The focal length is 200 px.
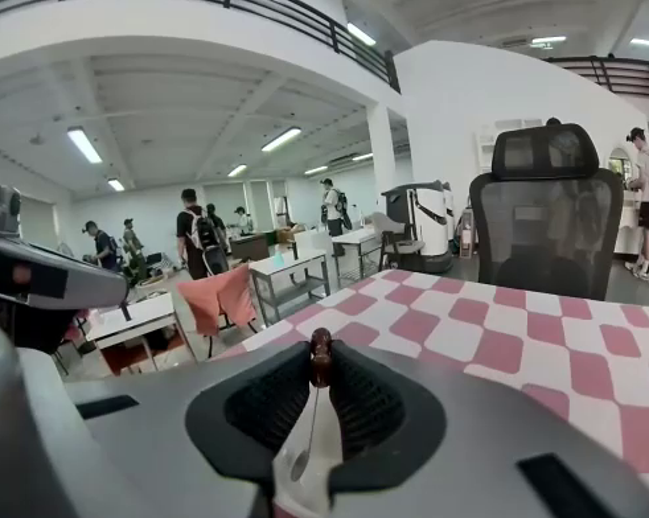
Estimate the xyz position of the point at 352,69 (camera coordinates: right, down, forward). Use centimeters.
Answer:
(37.2, -245.4, 194.2)

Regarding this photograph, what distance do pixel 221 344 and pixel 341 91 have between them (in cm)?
338.7

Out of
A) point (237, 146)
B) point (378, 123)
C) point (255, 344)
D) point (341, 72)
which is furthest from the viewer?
point (237, 146)

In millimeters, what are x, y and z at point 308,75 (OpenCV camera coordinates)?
(-166, -1940, 1631)

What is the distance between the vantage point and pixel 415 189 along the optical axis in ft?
6.90

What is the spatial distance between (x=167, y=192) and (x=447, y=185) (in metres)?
7.22

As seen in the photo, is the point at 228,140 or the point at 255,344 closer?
the point at 255,344

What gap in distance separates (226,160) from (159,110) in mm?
3065

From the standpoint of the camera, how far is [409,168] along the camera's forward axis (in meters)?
5.46

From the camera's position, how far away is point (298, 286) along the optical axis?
2.26 meters

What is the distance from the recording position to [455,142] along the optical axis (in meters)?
2.54

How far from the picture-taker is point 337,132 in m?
4.05

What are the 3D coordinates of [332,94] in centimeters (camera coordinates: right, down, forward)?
(12.7, -248.6, 246.0)

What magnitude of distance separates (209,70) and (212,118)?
3.859 ft

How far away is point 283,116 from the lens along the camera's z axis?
298.3 cm

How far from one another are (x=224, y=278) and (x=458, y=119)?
3.90m

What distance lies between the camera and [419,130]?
9.539 ft

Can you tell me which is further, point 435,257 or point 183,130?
point 183,130

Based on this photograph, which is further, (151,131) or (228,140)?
(228,140)

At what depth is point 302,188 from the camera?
22.438ft

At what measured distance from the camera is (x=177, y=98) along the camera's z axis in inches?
67.32

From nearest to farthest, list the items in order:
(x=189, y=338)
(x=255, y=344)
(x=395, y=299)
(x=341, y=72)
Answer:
(x=255, y=344) < (x=395, y=299) < (x=341, y=72) < (x=189, y=338)

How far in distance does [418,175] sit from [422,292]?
3502 mm
